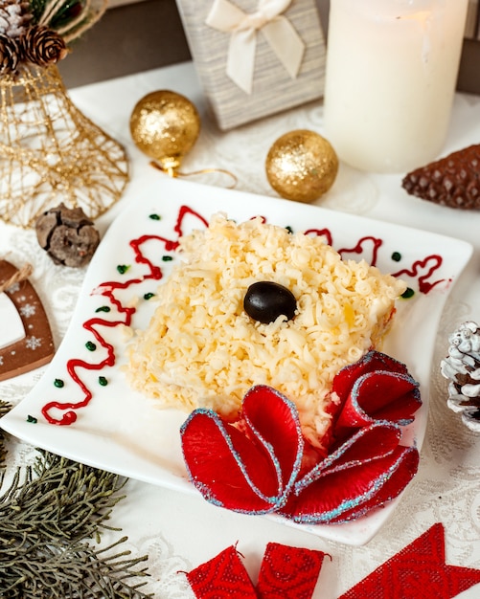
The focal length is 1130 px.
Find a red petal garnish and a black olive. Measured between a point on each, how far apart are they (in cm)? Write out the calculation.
Red petal garnish: at (285, 458), depth ≈ 48.4 cm
Black olive: at (269, 301), depth ≈ 51.3 cm
Difference in the image plane ≈ 6.8 cm
Depth difference = 51.3 - 48.4 = 2.9 cm
Distance = √(difference in the image plane² + depth difference²) = √(6.8² + 2.9²) = 7.4 cm
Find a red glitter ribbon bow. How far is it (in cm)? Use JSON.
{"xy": [271, 575], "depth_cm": 48.1}
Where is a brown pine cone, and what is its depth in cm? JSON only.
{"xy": [67, 235], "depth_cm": 59.7}
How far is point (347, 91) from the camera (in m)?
0.622
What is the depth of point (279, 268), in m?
0.532
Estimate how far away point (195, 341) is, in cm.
51.9
